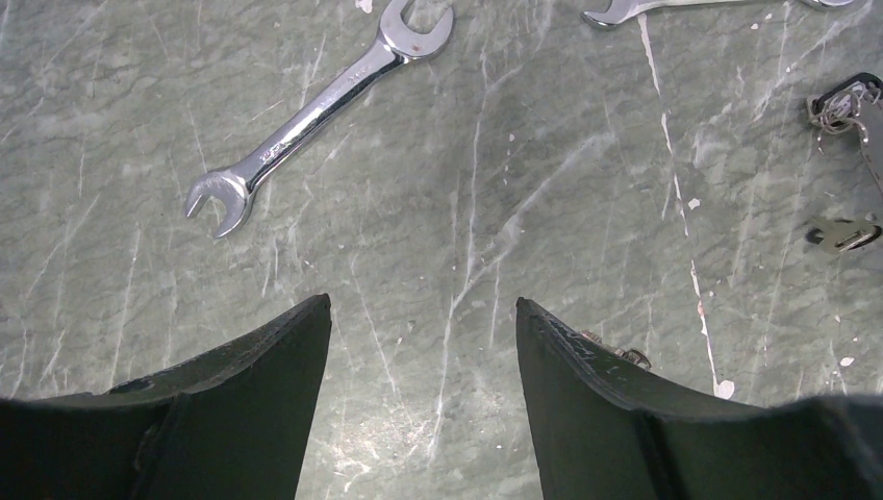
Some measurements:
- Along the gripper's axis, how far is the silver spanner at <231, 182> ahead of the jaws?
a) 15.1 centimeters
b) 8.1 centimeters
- a) 15.1 centimeters
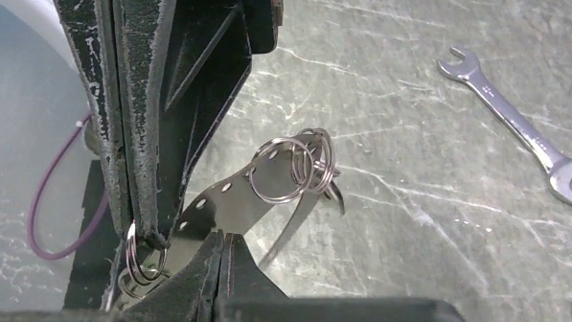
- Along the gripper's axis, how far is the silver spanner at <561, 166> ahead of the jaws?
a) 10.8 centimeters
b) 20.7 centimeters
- b) 20.7 centimeters
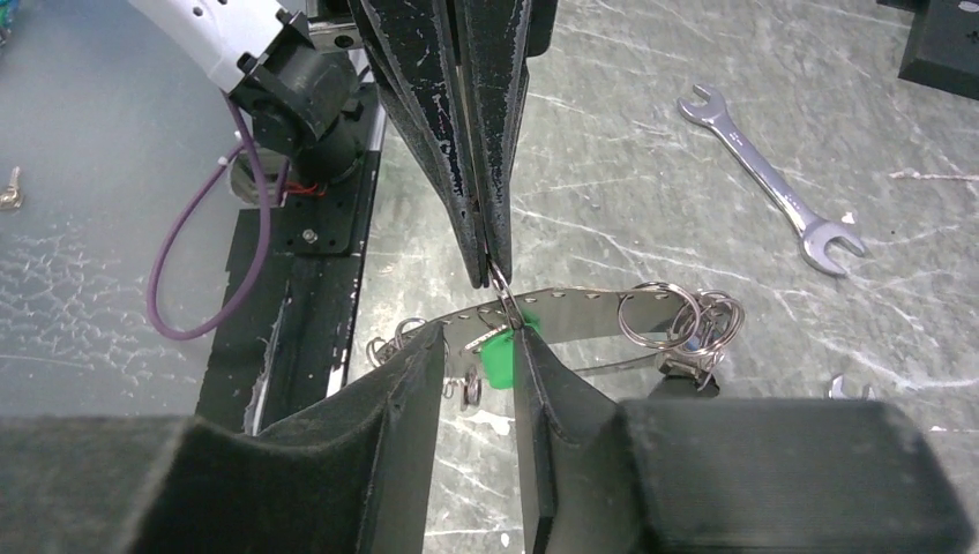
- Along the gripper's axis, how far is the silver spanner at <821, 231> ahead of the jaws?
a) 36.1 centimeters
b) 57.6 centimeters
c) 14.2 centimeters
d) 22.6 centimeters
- d) 22.6 centimeters
